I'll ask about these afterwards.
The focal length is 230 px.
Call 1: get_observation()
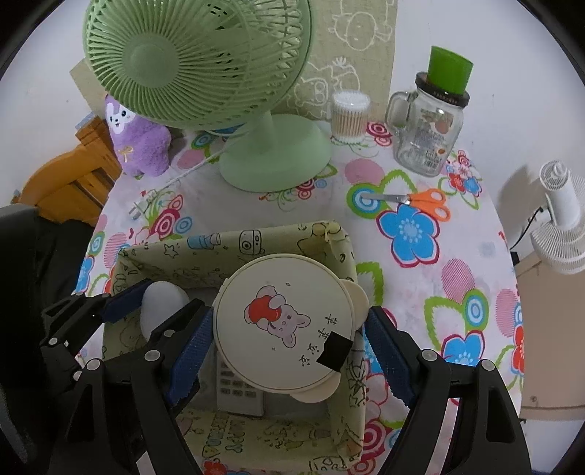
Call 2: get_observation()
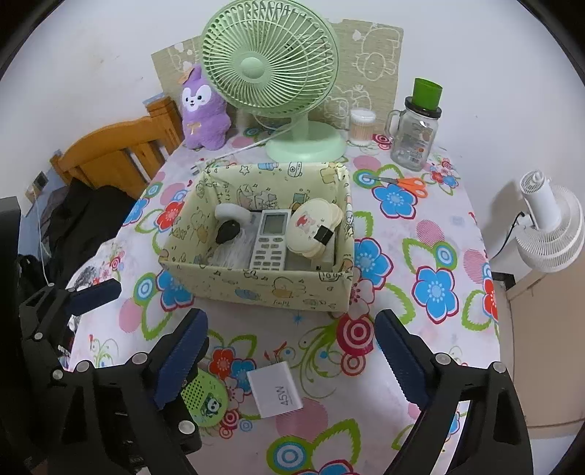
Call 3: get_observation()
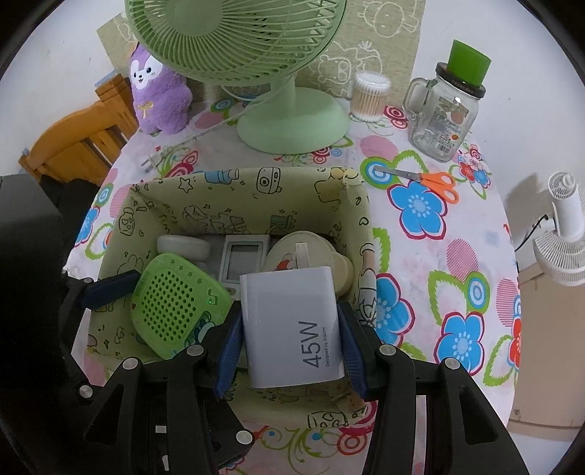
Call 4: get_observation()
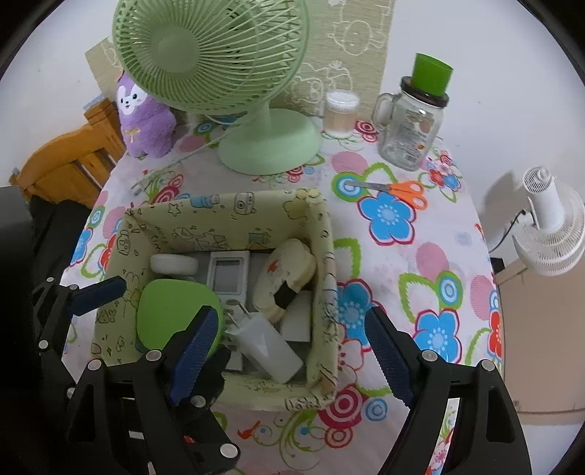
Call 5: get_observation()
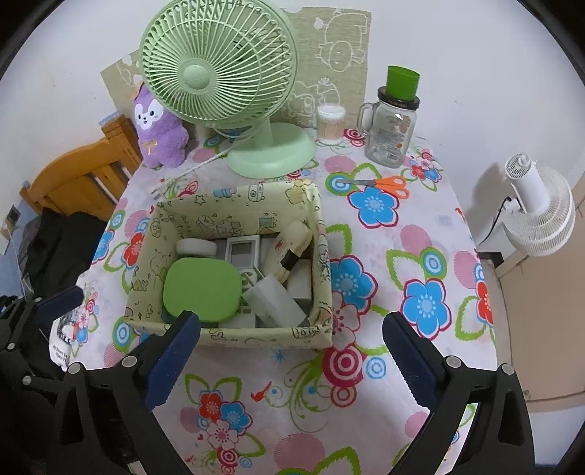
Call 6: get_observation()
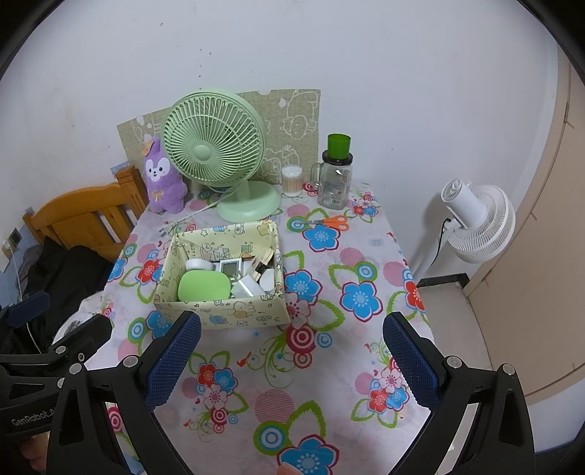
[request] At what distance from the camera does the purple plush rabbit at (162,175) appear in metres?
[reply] 0.511 m
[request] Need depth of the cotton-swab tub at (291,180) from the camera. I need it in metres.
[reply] 0.570 m
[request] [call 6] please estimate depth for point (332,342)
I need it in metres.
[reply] 0.338 m
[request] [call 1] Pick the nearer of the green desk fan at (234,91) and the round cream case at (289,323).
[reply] The round cream case
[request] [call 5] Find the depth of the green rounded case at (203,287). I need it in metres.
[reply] 0.231 m
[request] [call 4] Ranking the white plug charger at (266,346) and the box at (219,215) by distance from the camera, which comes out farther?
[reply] The box
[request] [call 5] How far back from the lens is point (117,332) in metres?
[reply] 0.256 m
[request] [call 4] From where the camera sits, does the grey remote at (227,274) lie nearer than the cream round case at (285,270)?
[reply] No
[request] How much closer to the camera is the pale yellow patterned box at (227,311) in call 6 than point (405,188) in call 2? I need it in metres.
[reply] 0.066 m
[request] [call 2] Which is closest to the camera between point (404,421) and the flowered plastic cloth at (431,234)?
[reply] Point (404,421)
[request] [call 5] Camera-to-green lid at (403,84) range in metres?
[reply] 0.233 m
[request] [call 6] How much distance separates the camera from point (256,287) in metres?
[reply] 0.342 m
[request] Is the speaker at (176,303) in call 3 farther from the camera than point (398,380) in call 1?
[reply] Yes
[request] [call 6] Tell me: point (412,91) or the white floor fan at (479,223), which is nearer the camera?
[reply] Point (412,91)
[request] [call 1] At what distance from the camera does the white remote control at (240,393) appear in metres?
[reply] 0.164 m
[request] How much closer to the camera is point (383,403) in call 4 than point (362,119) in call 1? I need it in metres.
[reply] 0.096 m
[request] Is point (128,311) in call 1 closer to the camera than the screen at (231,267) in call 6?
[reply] Yes
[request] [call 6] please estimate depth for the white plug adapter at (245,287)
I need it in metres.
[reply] 0.334 m
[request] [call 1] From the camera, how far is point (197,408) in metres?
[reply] 0.162 m
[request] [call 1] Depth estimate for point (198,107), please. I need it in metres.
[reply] 0.146 m
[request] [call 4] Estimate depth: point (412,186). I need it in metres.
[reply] 0.298 m
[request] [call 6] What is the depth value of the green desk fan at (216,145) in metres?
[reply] 0.349 m
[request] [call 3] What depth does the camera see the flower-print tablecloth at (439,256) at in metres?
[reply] 0.214 m
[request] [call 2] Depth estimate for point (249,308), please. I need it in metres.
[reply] 0.276 m
